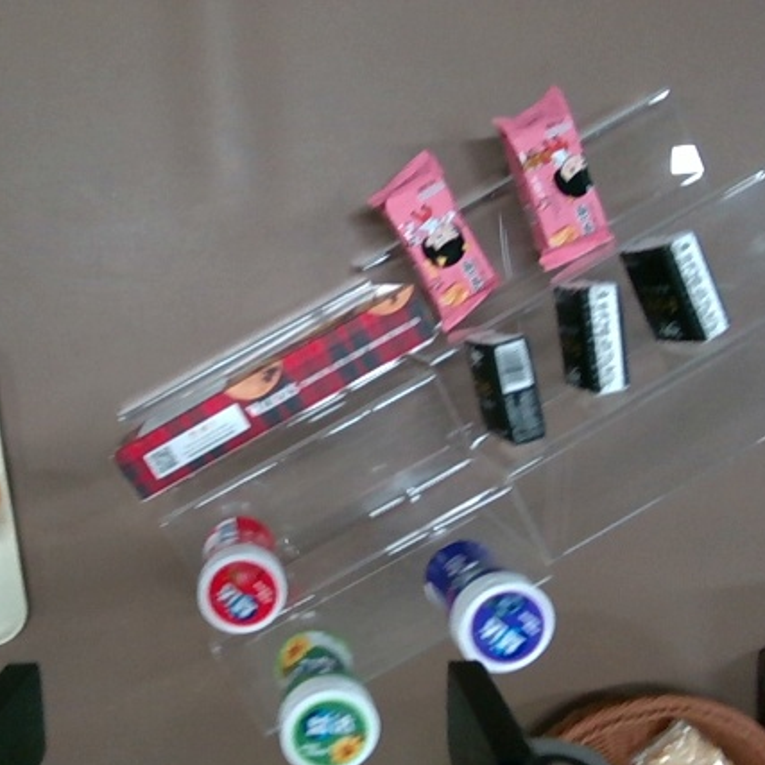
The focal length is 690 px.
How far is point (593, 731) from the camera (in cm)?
61.4
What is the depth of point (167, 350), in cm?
57.8
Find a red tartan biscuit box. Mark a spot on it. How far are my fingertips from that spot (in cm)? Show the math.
Where the fingertips would meet: pixel (251, 668), depth ≈ 15.5 cm
Red tartan biscuit box: pixel (384, 330), depth ≈ 47.7 cm
Forward = object depth − fingertip depth = 47.7 − 15.5 = 32.2 cm
Right of the fingertips ≈ 7.2 cm
Down from the fingertips ≈ -12.3 cm
Distance = √(forward² + right² + down²) = √(32.2² + 7.2² + (-12.3)²) = 35.2 cm
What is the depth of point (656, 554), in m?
0.649
